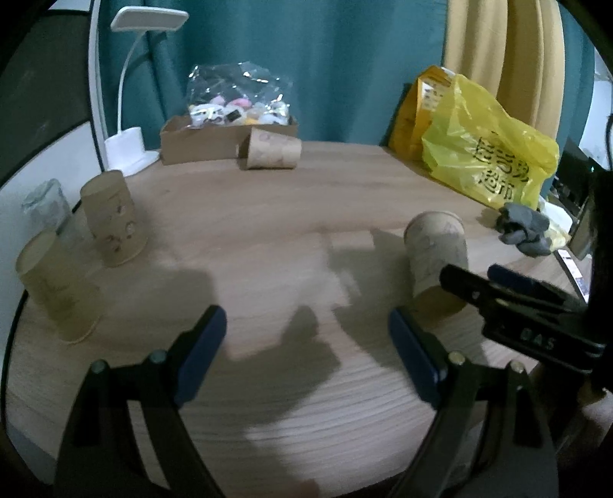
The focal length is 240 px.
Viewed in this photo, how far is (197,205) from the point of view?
281 mm

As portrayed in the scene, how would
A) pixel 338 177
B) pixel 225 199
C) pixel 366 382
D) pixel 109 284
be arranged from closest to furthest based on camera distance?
pixel 366 382
pixel 109 284
pixel 225 199
pixel 338 177

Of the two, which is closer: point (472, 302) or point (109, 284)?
point (472, 302)

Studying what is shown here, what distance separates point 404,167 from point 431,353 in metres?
0.483

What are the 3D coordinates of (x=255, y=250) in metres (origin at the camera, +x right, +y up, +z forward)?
(-0.050, -0.002, 0.234)

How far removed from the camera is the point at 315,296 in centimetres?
20.0

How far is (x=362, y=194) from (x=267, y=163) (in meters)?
0.156

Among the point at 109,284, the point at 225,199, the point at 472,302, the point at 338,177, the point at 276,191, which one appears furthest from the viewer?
the point at 338,177

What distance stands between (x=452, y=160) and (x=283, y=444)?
0.527 meters

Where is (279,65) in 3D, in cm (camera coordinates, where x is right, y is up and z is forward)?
(-5.5, 39.2, 38.8)

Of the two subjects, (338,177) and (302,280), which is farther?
(338,177)

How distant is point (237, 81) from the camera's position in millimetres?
349

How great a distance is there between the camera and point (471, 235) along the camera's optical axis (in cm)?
30.2

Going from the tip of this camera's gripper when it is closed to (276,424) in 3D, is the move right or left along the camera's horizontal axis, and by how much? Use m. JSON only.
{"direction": "left", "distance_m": 0.018}

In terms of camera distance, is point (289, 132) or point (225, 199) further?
point (289, 132)

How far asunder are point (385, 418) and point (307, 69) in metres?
0.593

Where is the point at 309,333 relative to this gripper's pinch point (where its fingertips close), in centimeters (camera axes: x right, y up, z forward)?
(0.3, -3.1, 4.3)

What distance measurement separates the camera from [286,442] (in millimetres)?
111

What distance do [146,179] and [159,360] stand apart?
1.244 feet

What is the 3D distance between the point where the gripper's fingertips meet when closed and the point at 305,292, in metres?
0.073

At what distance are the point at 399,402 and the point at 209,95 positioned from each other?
1.685 ft

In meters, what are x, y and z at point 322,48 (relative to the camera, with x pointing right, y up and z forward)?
(0.038, 0.440, 0.376)

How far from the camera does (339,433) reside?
0.118m

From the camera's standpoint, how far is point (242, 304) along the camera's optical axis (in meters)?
0.186

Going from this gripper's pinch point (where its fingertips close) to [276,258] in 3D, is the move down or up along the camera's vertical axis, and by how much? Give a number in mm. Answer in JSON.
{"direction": "up", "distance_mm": 26}

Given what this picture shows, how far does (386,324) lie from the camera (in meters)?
0.185

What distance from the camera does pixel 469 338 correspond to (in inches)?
6.89
